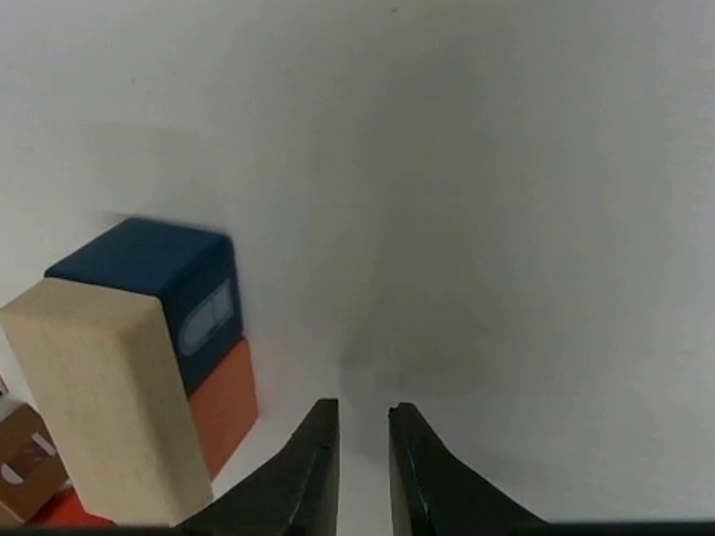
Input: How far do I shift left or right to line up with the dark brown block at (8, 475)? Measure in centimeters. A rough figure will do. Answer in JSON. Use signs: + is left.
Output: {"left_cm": 12}
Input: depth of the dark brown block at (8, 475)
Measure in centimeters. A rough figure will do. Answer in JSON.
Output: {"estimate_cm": 21}
